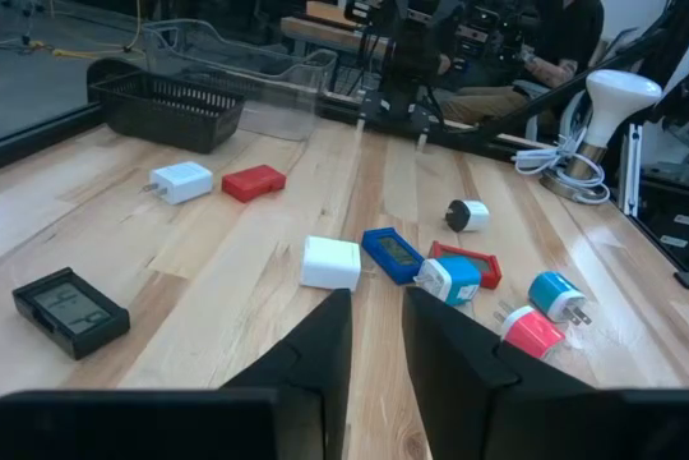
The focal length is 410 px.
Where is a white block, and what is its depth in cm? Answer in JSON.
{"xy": [331, 267], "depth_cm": 31.8}
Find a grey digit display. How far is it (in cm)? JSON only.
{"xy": [64, 300], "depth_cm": 25.0}
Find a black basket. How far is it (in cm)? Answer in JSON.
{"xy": [175, 113], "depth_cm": 47.0}
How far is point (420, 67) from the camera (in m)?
0.651
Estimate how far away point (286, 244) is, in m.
0.373
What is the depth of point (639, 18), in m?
0.652
